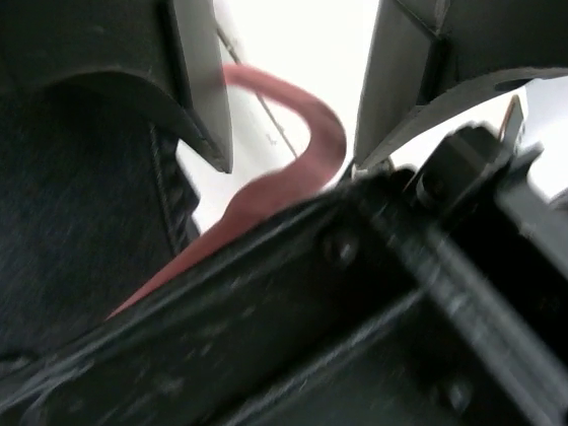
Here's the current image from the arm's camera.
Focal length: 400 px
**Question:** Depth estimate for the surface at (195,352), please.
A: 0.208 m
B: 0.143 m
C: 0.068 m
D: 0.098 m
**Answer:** C

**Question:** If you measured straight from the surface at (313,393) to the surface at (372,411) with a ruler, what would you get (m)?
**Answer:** 0.011 m

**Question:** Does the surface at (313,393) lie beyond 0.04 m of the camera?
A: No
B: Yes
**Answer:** B

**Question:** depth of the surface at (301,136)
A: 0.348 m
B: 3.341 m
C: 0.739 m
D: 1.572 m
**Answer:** A

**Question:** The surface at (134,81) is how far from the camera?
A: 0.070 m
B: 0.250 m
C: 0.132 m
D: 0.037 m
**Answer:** A

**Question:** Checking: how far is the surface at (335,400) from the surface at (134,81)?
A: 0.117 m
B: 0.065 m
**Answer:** B

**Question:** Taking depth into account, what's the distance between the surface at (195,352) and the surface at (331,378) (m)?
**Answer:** 0.024 m

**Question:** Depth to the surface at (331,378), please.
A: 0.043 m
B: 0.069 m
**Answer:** B

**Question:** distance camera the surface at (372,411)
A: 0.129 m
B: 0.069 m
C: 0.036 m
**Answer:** B

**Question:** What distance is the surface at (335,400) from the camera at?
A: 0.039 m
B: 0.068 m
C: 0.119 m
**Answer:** B

